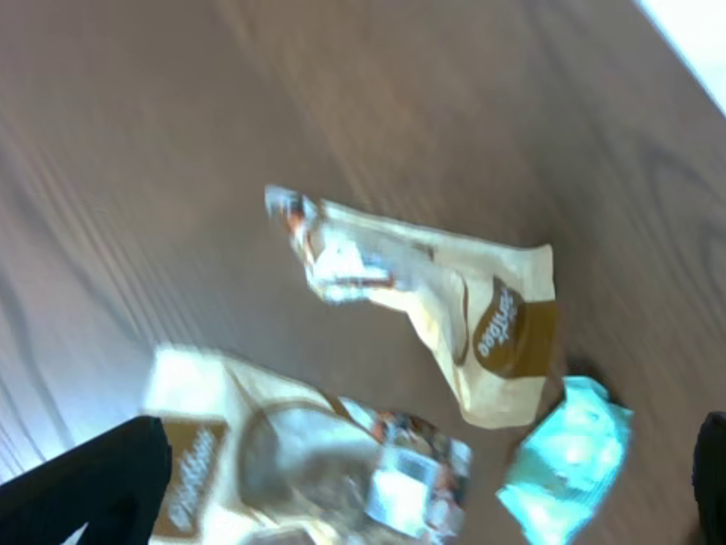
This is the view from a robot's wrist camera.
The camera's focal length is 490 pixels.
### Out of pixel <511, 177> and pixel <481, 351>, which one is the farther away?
pixel <511, 177>

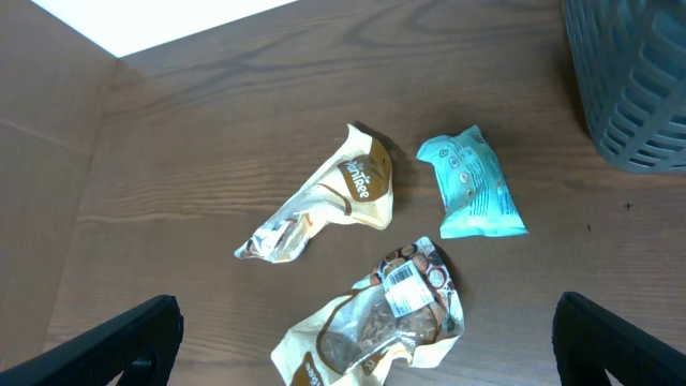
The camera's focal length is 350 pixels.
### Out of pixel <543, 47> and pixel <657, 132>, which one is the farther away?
pixel <543, 47>

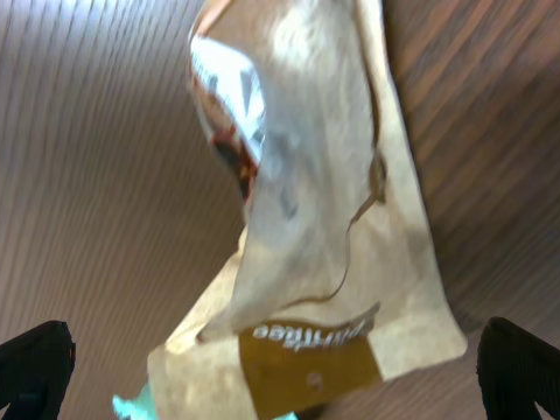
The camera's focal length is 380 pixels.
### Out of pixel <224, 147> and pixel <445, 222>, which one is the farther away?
pixel <445, 222>

